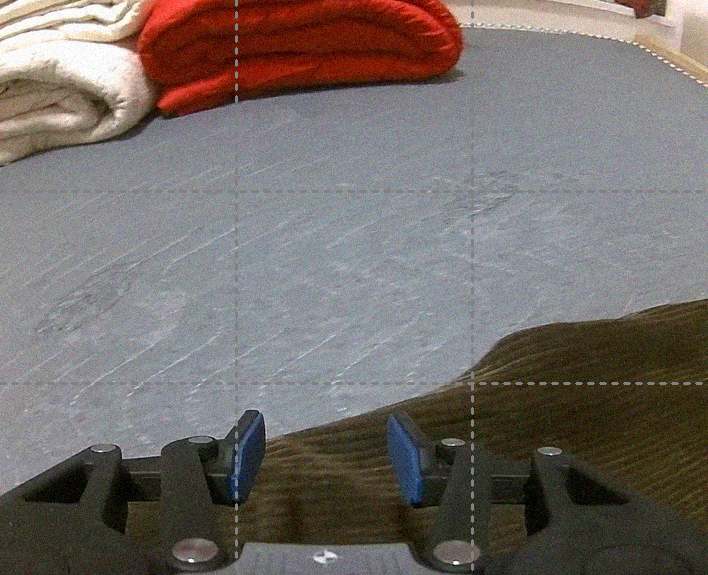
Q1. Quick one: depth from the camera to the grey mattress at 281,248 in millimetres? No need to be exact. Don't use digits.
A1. four hundred seventeen millimetres

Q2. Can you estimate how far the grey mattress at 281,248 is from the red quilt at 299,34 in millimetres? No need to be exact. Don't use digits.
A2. four hundred eighty-four millimetres

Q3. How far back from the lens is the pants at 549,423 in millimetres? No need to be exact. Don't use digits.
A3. two hundred thirty-two millimetres

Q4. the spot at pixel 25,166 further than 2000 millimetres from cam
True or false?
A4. false

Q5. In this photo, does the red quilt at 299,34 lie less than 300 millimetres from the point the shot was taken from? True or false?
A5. false

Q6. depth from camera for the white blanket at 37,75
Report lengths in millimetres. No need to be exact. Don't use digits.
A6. six hundred millimetres

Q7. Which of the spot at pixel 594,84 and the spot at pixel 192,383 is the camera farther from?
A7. the spot at pixel 594,84

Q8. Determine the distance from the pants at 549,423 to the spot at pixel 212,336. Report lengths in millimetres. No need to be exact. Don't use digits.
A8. two hundred fifty-six millimetres

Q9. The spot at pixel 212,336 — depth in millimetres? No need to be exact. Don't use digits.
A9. three hundred forty-one millimetres

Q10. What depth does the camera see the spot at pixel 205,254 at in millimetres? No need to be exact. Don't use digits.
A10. four hundred twenty-two millimetres

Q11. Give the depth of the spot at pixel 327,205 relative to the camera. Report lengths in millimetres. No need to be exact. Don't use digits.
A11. four hundred sixty-eight millimetres

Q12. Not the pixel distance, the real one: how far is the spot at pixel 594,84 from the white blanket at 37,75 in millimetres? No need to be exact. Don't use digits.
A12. one thousand one hundred nine millimetres

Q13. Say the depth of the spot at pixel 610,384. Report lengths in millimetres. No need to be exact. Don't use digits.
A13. two hundred forty-one millimetres

